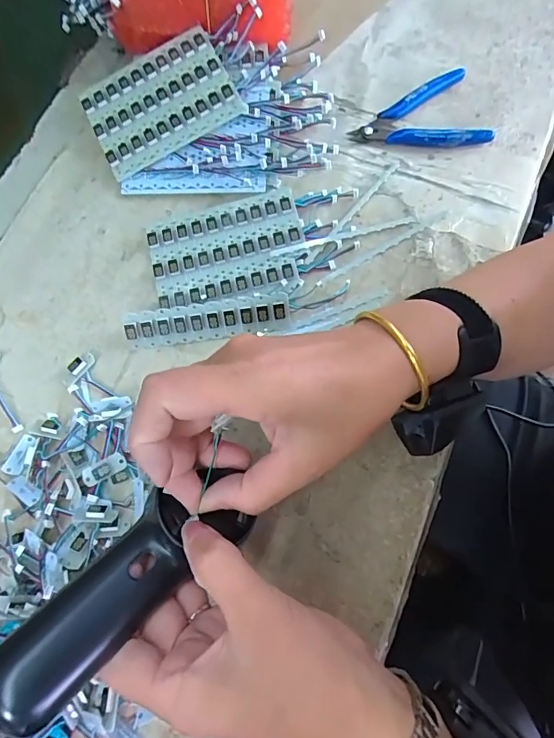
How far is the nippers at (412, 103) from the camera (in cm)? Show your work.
Opposite edges: (347, 134), (462, 80)
True size ≈ 11.3 cm
Apparent size = √((462 − 347)² + (134 − 80)²) = 127 px
Focal length ≈ 450 px
Depth = focal length × true size / apparent size = 450 × 11.3 / 127 = 40.0 cm
